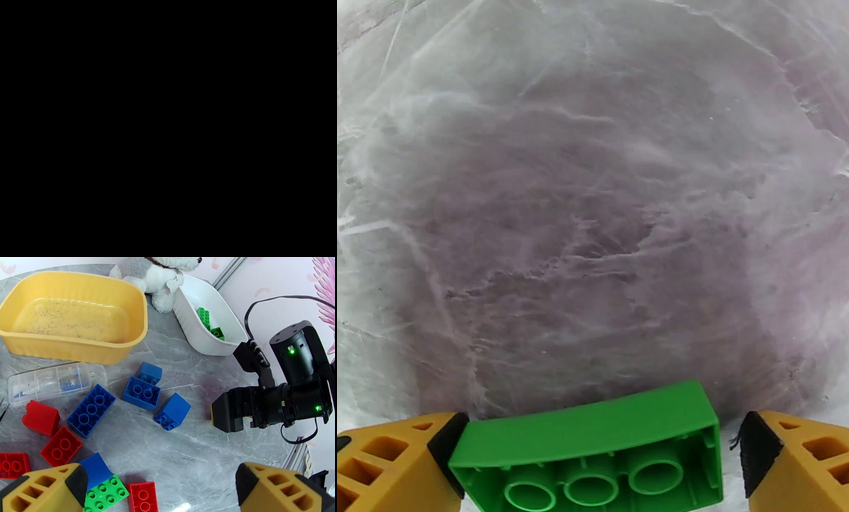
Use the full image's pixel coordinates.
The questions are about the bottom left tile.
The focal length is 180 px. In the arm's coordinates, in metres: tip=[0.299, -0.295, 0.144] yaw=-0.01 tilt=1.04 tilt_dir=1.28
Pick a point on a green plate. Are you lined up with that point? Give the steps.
Green plate: pixel (107, 494)
Where the gripper would land if lowered straight down: (117, 473)
Offset right in the image ≈ -0.017 m
Offset up in the image ≈ -0.027 m
Image right, in the arm's axes = (cos(yaw), sin(yaw)) = (cos(-0.01), sin(-0.01)) = (1.000, -0.010)
Image up, in the arm's axes = (-sin(yaw), cos(yaw)) = (0.010, 1.000)
Move = offset right × image right + offset up × image up = -0.017 × (1.000, -0.010) + (-0.027) × (0.010, 1.000) = (-0.017, -0.027) m
Goal = tip + move = (0.299, -0.295) + (-0.017, -0.027) = (0.282, -0.322) m
Distance to move = √((-0.017)² + (-0.027)²) = 0.032 m
Lined up (within 0.02 m)? 0.032 ≥ 0.02, so no
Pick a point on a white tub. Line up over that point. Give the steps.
White tub: pixel (196, 338)
Where the gripper would land if lowered straight down: (117, 473)
Offset right in the image ≈ 0.121 m
Offset up in the image ≈ 0.246 m
Image right, in the arm's axes = (cos(yaw), sin(yaw)) = (cos(-0.01), sin(-0.01)) = (1.000, -0.010)
Image up, in the arm's axes = (-sin(yaw), cos(yaw)) = (0.010, 1.000)
Move = offset right × image right + offset up × image up = 0.121 × (1.000, -0.010) + 0.246 × (0.010, 1.000) = (0.123, 0.245) m
Goal = tip + move = (0.299, -0.295) + (0.123, 0.245) = (0.422, -0.050) m
Distance to move = √(0.123² + 0.245²) = 0.274 m
Lined up before moving (within 0.02 m)? 0.274 ≥ 0.02, so no
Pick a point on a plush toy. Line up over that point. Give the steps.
Plush toy: pixel (155, 276)
Where the gripper would land if lowered straight down: (117, 473)
Offset right in the image ≈ 0.002 m
Offset up in the image ≈ 0.311 m
Image right, in the arm's axes = (cos(yaw), sin(yaw)) = (cos(-0.01), sin(-0.01)) = (1.000, -0.010)
Image up, in the arm's axes = (-sin(yaw), cos(yaw)) = (0.010, 1.000)
Move = offset right × image right + offset up × image up = 0.002 × (1.000, -0.010) + 0.311 × (0.010, 1.000) = (0.005, 0.311) m
Goal = tip + move = (0.299, -0.295) + (0.005, 0.311) = (0.304, 0.016) m
Distance to move = √(0.005² + 0.311²) = 0.311 m
Lined up before moving (within 0.02 m)? 0.311 ≥ 0.02, so no
